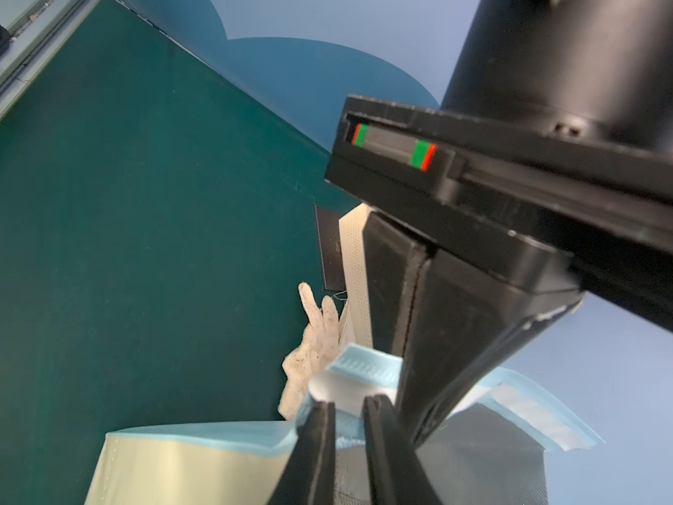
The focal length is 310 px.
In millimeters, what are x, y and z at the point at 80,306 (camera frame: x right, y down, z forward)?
(-231, 45, 285)

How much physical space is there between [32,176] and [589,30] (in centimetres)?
41.1

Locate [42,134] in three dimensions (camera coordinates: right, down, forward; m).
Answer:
(-0.292, -0.109, 0.312)

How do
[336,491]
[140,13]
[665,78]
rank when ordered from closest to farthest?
1. [665,78]
2. [336,491]
3. [140,13]

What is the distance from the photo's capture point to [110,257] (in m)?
0.314

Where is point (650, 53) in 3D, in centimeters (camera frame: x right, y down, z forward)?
(6.8, -4.0, 6.4)

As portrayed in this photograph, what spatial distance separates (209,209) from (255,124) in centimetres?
19.8

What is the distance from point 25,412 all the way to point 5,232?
13.8 cm

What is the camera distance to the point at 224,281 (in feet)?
1.276

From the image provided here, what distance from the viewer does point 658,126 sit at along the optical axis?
0.223ft

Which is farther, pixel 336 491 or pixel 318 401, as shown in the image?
pixel 336 491

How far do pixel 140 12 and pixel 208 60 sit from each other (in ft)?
0.354

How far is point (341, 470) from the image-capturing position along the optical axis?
259 mm

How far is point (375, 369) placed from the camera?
3.88 inches

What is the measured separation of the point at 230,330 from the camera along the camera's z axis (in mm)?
372

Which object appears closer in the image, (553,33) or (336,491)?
(553,33)

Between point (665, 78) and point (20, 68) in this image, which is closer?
point (665, 78)

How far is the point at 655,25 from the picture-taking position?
6.3 centimetres

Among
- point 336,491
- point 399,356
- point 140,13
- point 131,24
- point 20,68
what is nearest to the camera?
point 399,356

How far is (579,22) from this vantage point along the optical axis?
0.217 feet

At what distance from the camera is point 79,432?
25.7 centimetres

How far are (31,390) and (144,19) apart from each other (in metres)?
0.478

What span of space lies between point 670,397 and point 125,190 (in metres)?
0.732
